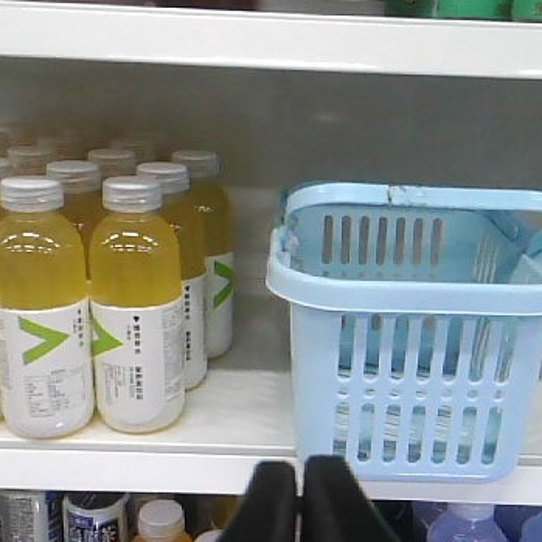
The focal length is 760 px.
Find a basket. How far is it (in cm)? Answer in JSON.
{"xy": [418, 382], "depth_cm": 48.6}
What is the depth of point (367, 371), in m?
0.49
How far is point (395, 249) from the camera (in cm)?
70.3
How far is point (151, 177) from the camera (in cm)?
57.5
